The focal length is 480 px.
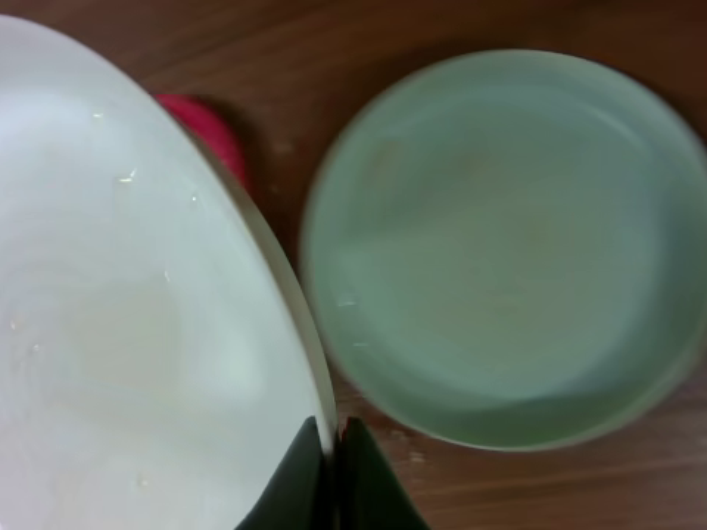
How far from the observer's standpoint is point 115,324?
0.397 feet

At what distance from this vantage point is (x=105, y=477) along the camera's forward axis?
0.428 feet

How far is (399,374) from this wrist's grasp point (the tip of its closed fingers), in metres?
0.161

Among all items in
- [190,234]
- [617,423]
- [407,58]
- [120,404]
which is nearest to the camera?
[190,234]

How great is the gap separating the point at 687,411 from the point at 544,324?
0.266 feet

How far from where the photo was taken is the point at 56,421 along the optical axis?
0.133 metres

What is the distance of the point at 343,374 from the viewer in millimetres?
269

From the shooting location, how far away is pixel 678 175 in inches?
8.68

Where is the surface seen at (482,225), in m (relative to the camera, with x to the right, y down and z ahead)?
(0.065, -0.020, 0.244)

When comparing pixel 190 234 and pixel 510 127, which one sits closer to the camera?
pixel 190 234

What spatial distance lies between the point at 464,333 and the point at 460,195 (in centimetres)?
7.1

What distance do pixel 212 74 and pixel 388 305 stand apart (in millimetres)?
163

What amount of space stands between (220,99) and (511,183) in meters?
0.165

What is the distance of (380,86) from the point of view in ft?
0.825

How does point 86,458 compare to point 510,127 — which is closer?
point 86,458

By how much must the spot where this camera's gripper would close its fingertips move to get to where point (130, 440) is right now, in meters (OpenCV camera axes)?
(-0.056, 0.013, 0.031)

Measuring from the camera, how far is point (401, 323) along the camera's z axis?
25.3cm

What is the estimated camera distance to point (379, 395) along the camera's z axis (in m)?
0.241

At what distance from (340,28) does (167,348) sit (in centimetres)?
20.4

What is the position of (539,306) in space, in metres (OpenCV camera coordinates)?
(0.093, 0.021, 0.243)

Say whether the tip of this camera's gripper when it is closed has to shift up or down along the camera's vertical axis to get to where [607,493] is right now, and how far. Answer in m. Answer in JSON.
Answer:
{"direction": "down", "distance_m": 0.084}

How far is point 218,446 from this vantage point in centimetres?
11.7

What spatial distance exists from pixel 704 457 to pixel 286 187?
0.253m

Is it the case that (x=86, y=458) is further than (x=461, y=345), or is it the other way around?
(x=461, y=345)

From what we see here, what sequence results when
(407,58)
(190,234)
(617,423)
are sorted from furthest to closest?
(407,58) > (617,423) > (190,234)

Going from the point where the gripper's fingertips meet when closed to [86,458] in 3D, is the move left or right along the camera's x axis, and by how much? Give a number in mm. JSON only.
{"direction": "left", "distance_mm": 72}

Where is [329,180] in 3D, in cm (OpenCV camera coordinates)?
(-1.2, -4.3, 24.3)
